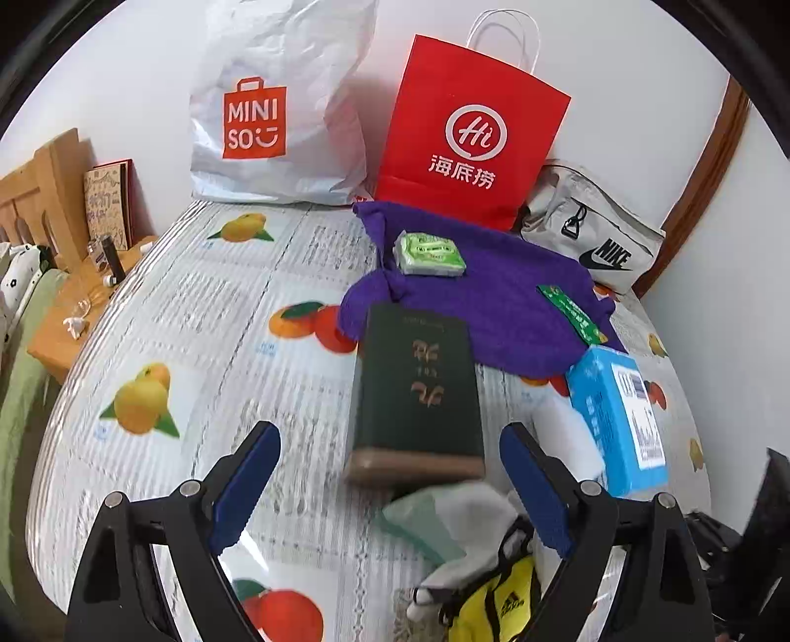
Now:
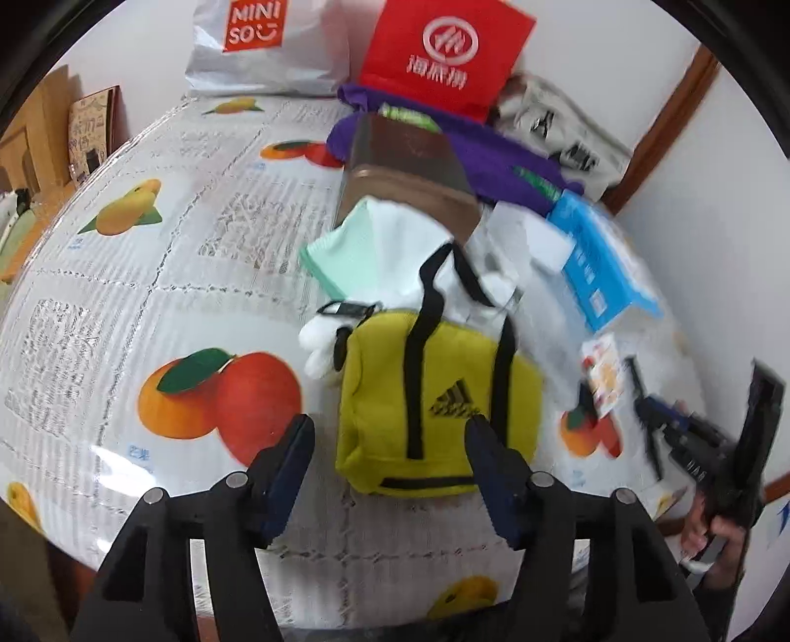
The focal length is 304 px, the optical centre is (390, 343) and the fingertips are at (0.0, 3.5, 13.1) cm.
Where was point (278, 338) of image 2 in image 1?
[303, 580]
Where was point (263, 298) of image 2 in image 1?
[286, 545]
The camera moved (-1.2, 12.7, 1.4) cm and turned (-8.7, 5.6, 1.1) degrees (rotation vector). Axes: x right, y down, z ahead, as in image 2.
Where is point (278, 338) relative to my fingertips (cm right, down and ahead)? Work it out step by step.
In image 1: (303, 580)
Lens distortion: too large to triangulate
Depth ≈ 14.3 cm
Right of the camera ≈ -5.5 cm
Down from the camera ≈ -0.2 cm
Offset = (right, down, depth) - fingertips = (-5.5, -0.2, 14.3) - (0.0, 3.5, 13.1) = (-5.5, -3.7, 1.2) cm
Between the fingers? no
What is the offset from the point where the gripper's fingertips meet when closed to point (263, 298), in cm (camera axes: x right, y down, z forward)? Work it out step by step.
In image 1: (286, 545)
Lens distortion: too large to triangulate
Depth ≈ 15.1 cm
Right of the camera ≈ -6.7 cm
Down from the camera ≈ -2.4 cm
Offset = (right, down, depth) - fingertips = (-6.7, -2.4, 15.1) - (0.0, 3.5, 13.1) = (-6.7, -5.9, 2.0) cm
Between the fingers? no
